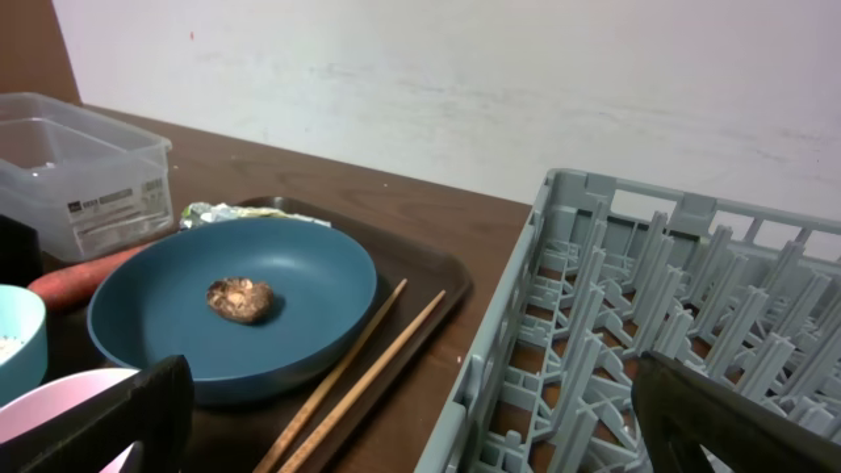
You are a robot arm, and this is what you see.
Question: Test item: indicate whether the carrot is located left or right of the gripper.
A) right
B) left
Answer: B

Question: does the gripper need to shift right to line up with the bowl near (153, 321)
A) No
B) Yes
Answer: A

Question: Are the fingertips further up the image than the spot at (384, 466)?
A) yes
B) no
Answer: A

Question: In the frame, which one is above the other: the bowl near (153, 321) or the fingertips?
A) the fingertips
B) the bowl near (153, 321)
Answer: B

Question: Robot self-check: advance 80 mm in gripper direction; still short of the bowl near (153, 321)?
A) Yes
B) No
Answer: A

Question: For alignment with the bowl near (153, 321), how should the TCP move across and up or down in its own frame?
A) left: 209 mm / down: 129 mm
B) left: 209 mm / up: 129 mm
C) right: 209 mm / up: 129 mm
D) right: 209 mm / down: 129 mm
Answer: A

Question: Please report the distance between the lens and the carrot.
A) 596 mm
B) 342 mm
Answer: B

